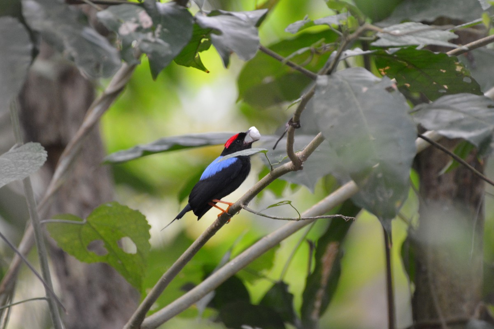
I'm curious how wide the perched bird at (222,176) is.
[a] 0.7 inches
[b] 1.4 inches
[b] 1.4 inches
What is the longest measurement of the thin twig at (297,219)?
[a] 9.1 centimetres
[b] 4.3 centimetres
[a] 9.1 centimetres
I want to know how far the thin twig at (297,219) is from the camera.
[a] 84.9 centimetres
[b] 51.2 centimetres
[b] 51.2 centimetres
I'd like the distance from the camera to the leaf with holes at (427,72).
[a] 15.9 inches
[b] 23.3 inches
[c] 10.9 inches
[b] 23.3 inches
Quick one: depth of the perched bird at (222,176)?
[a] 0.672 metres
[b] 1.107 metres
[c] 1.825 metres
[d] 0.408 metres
[a] 0.672 metres
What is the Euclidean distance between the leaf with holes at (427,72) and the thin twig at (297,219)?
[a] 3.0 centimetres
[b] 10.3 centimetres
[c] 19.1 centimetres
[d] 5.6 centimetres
[c] 19.1 centimetres
